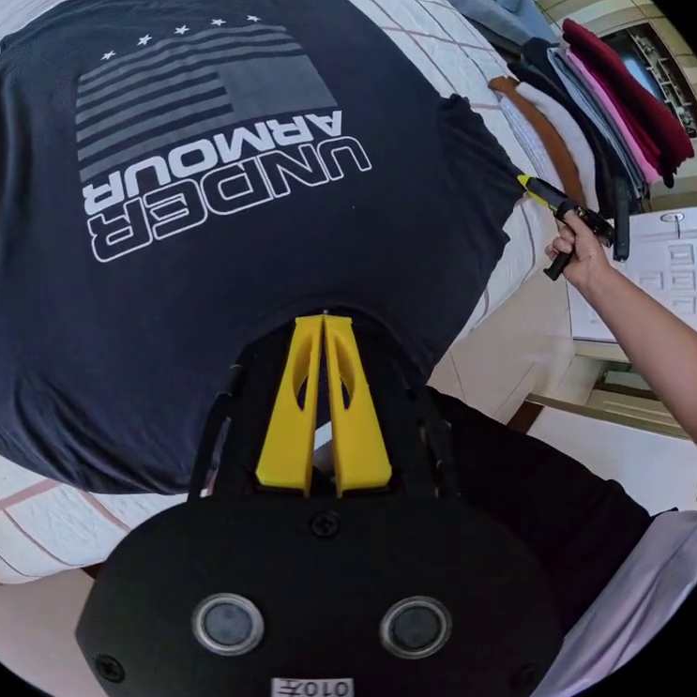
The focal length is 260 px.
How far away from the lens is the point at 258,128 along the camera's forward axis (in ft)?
0.54

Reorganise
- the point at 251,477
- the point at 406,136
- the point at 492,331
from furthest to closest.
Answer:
the point at 492,331 → the point at 406,136 → the point at 251,477

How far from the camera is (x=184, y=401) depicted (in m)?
0.17

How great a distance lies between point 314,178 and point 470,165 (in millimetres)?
221

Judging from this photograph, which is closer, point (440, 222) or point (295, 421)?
point (295, 421)

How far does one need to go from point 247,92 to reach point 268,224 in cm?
14.2

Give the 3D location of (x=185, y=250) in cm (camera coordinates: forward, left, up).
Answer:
(15.7, 11.7, 7.0)

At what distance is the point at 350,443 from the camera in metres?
0.07

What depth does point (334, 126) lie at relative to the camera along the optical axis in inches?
7.58

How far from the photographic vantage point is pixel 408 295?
9.51 inches

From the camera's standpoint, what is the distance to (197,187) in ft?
0.50

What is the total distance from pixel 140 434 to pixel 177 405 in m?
0.04

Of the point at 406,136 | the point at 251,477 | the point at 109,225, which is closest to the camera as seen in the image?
the point at 251,477

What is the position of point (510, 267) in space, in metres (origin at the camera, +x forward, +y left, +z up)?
(0.337, -0.242, 0.111)

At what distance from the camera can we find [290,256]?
19.0 centimetres

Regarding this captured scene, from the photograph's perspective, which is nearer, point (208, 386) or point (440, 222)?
point (208, 386)

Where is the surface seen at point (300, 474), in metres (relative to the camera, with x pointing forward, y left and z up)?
(0.065, 0.012, -0.033)

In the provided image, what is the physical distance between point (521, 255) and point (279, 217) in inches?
14.41

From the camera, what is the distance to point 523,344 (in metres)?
1.29

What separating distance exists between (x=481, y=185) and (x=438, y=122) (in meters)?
0.10

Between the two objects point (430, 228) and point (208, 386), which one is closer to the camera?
point (208, 386)

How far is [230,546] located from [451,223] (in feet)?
1.01

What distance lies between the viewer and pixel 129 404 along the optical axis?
152 millimetres
